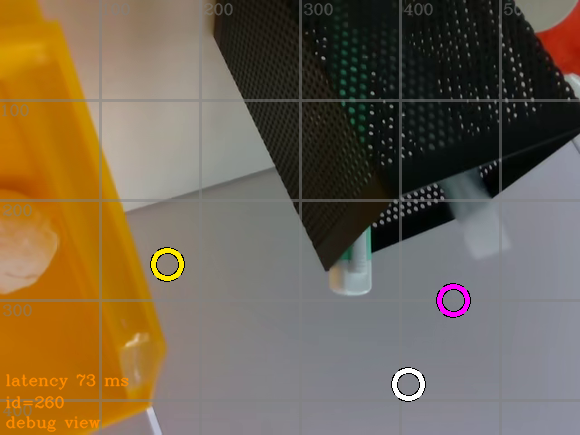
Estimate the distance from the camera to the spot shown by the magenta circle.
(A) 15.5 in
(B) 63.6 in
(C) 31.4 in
A
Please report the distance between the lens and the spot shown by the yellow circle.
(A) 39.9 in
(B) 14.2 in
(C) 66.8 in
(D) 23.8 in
B
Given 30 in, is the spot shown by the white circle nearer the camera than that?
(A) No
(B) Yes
B
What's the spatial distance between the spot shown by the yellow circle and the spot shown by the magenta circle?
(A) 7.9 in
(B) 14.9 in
A
